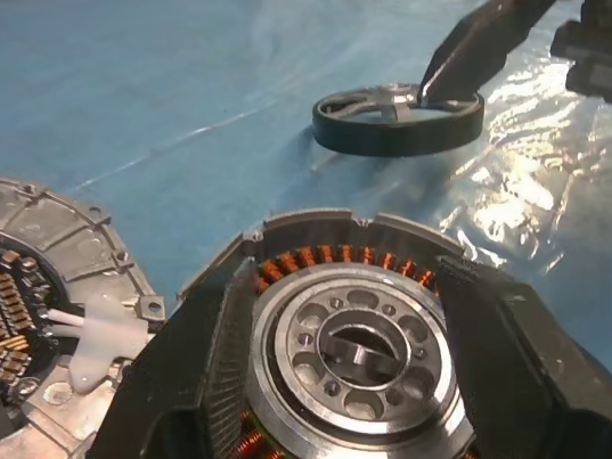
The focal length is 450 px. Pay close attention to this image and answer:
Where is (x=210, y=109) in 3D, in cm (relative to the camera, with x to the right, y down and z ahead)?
(-5.5, -7.0, 25.8)

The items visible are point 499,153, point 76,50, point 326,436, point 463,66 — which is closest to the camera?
point 326,436

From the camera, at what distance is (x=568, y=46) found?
17.1cm

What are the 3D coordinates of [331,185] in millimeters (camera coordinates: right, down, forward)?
(12, -21, 214)

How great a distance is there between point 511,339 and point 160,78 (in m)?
0.271

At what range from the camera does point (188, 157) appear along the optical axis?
0.720 feet

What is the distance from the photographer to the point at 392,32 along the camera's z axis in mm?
389

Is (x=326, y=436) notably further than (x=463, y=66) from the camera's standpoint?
No

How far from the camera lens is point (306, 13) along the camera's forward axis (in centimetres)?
40.7

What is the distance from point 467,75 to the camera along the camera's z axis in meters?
0.161

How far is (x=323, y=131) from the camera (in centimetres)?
21.2

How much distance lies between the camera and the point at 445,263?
111mm

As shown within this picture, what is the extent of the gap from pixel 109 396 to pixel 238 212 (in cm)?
11.1

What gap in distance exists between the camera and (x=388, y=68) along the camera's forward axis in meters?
0.326

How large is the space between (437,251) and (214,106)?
0.171m

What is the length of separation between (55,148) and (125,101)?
0.182 ft

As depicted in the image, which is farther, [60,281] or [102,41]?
[102,41]

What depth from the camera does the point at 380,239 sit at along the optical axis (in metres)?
0.142

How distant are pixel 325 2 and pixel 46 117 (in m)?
0.304

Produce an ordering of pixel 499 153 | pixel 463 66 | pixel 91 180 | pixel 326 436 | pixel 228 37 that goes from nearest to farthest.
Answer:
pixel 326 436 < pixel 463 66 < pixel 91 180 < pixel 499 153 < pixel 228 37

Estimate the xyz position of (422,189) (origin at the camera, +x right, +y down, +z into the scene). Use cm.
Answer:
(5.7, -2.0, 21.9)

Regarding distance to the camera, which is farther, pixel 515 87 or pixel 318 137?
pixel 515 87

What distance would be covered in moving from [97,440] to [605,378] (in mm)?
73
